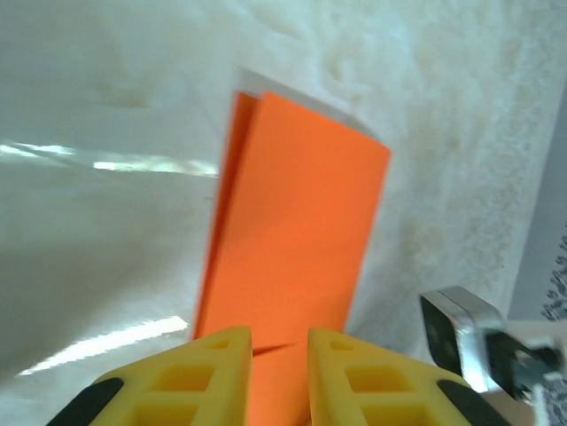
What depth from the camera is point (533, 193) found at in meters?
0.50

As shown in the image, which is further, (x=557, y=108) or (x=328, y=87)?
(x=557, y=108)

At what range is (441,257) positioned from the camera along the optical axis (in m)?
0.28

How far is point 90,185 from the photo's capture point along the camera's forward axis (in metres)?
0.09

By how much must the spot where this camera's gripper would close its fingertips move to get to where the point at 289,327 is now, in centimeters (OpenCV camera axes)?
(0.4, 1.5, 6.1)

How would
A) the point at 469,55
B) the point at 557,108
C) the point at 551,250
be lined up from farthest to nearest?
the point at 551,250 > the point at 557,108 > the point at 469,55

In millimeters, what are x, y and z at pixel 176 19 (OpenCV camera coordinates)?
(-27, -52, 93)

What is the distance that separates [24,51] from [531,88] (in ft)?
1.47

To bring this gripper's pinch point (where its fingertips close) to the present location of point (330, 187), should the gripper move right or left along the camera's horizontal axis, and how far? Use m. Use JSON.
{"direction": "right", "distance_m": 0.022}

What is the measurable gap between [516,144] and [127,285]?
42.1 cm

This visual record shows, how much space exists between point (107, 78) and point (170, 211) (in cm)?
3.9

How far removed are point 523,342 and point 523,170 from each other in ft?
1.19

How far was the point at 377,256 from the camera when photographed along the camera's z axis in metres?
0.20

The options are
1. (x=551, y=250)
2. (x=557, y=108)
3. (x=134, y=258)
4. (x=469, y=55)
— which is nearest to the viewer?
(x=134, y=258)

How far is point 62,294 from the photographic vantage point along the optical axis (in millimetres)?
87

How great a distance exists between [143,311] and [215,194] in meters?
0.04

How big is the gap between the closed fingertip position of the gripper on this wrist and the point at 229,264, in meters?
0.04

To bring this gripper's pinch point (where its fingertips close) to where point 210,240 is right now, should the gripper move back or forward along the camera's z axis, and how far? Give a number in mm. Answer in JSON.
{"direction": "forward", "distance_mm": 22}

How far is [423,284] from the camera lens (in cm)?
26.4

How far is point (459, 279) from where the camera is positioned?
1.076 ft

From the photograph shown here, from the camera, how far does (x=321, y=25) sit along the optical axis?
13.0cm

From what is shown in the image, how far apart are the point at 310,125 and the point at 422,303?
0.12m

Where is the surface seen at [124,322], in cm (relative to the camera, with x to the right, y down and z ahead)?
(-4.5, 3.1, 10.1)

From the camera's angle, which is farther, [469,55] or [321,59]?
[469,55]

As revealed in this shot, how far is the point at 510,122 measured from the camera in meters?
0.34

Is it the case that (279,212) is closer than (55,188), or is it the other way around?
(55,188)

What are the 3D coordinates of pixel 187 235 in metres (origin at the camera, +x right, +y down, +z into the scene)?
(-0.028, 0.006, 0.109)
